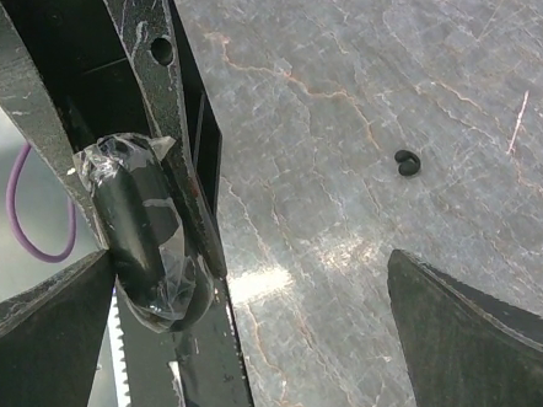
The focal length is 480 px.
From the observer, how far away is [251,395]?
1.426ft

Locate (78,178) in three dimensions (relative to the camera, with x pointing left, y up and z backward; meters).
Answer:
(0.065, 0.008, -0.160)

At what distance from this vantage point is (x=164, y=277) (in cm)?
14.4

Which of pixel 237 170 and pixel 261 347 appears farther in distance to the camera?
pixel 237 170

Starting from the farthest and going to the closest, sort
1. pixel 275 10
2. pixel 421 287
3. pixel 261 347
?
pixel 275 10 > pixel 261 347 > pixel 421 287

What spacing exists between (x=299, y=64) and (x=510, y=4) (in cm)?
22.6

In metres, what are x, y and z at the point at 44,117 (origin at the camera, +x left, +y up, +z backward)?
(0.076, 0.029, -0.158)

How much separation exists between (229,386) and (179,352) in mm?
58

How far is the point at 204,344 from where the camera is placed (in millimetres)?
455

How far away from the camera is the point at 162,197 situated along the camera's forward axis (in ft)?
0.49

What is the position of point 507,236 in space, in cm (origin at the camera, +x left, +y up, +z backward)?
(-20.7, -2.9, -42.4)

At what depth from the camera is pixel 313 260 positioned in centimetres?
45.9

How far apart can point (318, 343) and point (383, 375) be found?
0.06m

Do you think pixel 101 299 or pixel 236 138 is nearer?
pixel 101 299

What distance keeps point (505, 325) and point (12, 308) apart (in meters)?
0.10

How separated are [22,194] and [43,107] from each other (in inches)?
18.27

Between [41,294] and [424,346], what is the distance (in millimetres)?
91

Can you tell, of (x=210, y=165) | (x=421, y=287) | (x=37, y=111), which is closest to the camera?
(x=421, y=287)

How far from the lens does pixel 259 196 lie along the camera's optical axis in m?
0.49

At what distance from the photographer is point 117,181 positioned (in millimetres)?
142

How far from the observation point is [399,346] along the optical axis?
416 millimetres

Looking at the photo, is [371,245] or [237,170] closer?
[371,245]

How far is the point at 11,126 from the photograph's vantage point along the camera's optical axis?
1.990 ft
